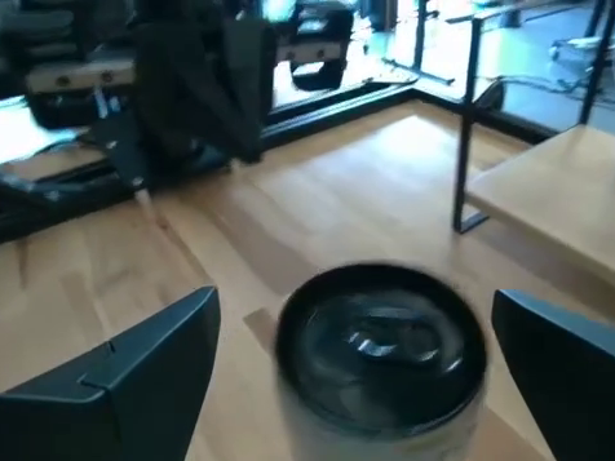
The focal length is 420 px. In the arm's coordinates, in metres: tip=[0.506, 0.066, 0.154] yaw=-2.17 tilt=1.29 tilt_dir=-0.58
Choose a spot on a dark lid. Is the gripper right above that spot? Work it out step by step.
Dark lid: pixel (380, 344)
Spot straight below the gripper: (367, 312)
Error right in the picture: about 0.002 m
Error up in the picture: about -0.011 m
Picture right, in the arm's axes = (cos(yaw), sin(yaw)) = (cos(-2.17), sin(-2.17)) = (-0.564, -0.826)
Picture up, in the arm's axes = (-sin(yaw), cos(yaw)) = (0.826, -0.564)
Move = error right * picture right + error up * picture up = 0.002 * (-0.564, -0.826) + (-0.011) * (0.826, -0.564) = (-0.010, 0.005) m
Goal = tip + move = (0.506, 0.066) + (-0.010, 0.005) = (0.496, 0.071) m
Distance to move = sqrt((-0.010)^2 + 0.005^2) = 0.011 m
Lined up (within 0.02 m)? 0.011 < 0.02, so yes
